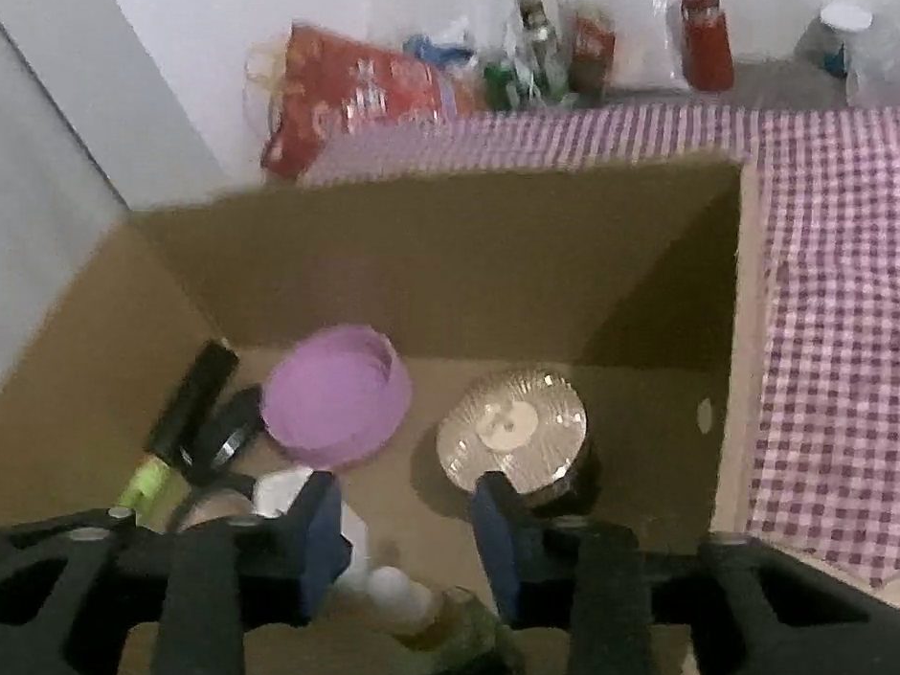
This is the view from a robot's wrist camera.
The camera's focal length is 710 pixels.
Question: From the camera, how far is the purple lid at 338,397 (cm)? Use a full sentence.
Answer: In camera coordinates, the purple lid at 338,397 has a depth of 35.9 centimeters.

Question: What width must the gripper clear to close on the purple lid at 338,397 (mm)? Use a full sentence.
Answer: The physical width of the purple lid at 338,397 comes out to 75 millimeters.

